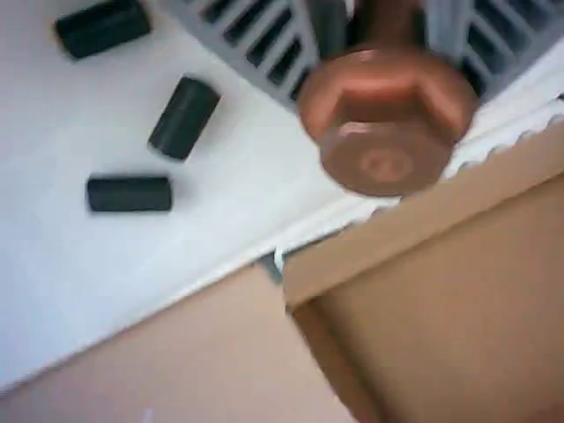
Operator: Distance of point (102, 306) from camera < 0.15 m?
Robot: no
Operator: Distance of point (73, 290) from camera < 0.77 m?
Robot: yes
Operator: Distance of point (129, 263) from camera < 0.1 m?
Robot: no
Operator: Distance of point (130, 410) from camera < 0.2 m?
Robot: no
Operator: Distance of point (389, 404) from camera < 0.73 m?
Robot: yes
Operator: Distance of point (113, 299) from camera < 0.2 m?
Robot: no
